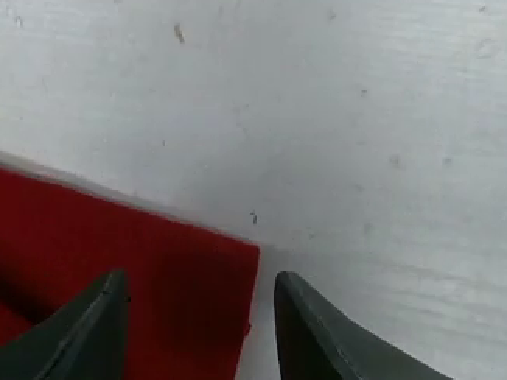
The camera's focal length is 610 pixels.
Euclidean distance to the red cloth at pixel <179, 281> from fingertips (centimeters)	2.5
